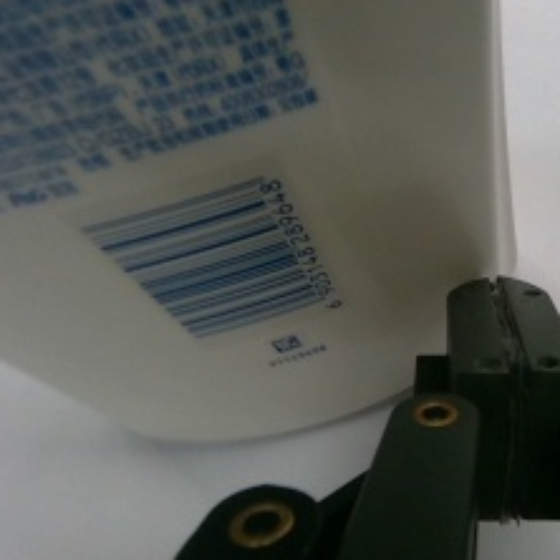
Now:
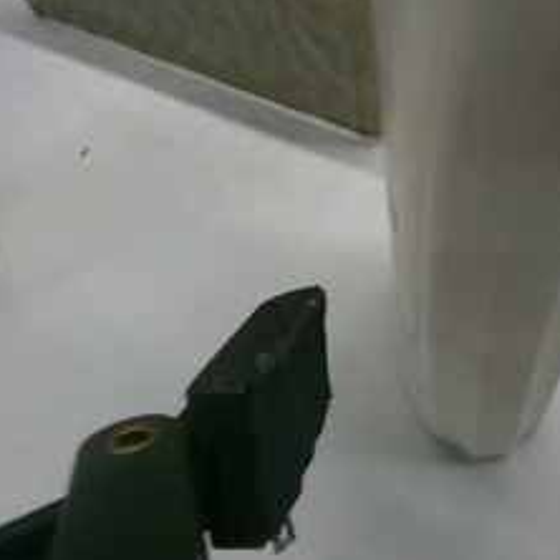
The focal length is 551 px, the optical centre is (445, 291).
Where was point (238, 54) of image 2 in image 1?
out of view
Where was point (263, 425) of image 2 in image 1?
on the gripper
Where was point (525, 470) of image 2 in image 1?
hidden
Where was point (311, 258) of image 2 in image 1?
hidden
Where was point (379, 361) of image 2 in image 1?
hidden
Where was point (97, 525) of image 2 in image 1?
on the gripper
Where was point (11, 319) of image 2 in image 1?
out of view
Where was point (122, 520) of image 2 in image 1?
on the gripper
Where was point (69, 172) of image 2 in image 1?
out of view
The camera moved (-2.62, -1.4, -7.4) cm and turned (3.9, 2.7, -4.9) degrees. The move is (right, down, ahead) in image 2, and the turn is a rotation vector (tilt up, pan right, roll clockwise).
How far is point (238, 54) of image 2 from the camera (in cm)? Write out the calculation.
Match in image 1: out of view, so can't triangulate
Estimated depth: about 27.3 cm
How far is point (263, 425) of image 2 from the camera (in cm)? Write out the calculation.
Match in image 1: it moves with the camera, so can't triangulate
Estimated depth: about 7.1 cm
